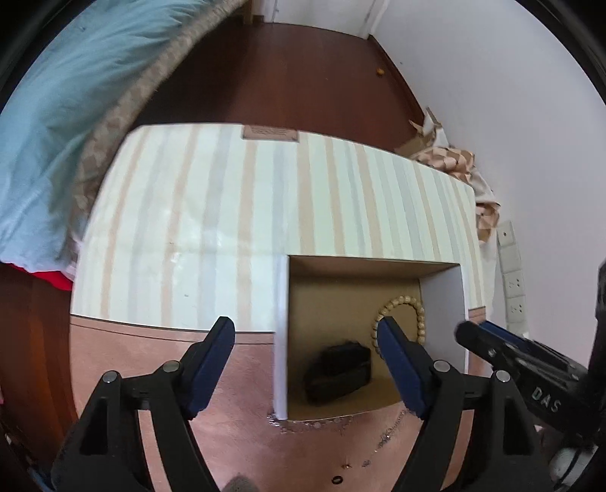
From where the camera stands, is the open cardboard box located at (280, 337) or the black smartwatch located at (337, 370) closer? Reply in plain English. Closer: the open cardboard box
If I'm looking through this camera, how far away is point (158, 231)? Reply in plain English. Estimated at 8.5 inches.
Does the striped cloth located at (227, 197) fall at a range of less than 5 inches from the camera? no
